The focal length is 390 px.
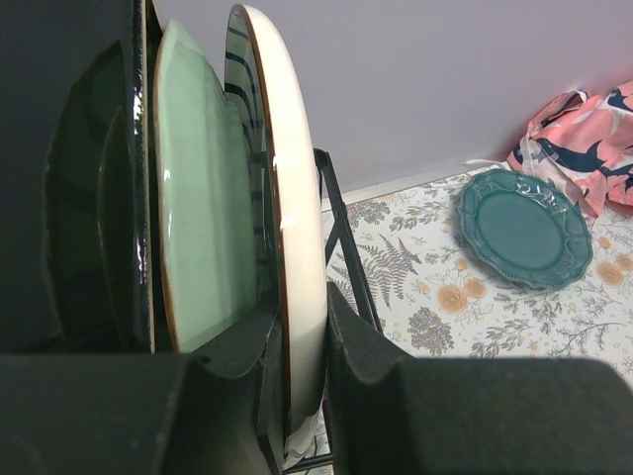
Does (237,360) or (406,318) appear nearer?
(237,360)

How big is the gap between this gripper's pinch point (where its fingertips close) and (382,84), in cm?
35.7

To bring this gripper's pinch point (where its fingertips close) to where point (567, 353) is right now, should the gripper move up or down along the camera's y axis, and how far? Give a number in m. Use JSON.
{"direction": "down", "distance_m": 0.128}

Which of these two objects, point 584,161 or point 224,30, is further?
point 584,161

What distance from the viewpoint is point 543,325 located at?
1.688 ft

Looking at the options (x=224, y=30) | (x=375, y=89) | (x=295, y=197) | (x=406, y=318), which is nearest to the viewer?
(x=295, y=197)

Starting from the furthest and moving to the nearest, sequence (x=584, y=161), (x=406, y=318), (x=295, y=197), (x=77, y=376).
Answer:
(x=584, y=161)
(x=406, y=318)
(x=295, y=197)
(x=77, y=376)

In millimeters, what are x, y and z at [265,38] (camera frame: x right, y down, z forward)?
(-13, -63, 120)

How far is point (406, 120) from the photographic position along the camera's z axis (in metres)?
0.510

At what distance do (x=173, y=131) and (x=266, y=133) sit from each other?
0.085 feet

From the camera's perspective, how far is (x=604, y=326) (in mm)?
525

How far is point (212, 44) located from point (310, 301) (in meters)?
0.294

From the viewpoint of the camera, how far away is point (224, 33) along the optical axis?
31.6 centimetres

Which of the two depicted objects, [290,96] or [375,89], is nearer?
[290,96]

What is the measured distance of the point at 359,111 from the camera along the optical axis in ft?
1.509

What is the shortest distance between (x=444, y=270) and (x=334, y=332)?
480 millimetres

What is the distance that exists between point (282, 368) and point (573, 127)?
69.6cm

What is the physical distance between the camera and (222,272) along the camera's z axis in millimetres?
113

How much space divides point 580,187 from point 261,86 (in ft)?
2.144

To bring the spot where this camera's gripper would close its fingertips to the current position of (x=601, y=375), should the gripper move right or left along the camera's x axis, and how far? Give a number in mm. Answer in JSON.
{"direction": "right", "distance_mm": 26}

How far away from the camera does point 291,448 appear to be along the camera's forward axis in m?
0.111

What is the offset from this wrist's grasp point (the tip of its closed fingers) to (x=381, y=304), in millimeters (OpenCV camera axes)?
(95, 64, 352)

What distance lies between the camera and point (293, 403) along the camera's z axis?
4.05 inches

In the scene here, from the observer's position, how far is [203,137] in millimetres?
116

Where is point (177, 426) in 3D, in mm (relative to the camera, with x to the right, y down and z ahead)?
(-12, 17, 35)

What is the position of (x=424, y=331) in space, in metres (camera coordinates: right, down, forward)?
(0.147, 0.114, 0.491)

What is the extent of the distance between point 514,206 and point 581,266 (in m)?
0.124
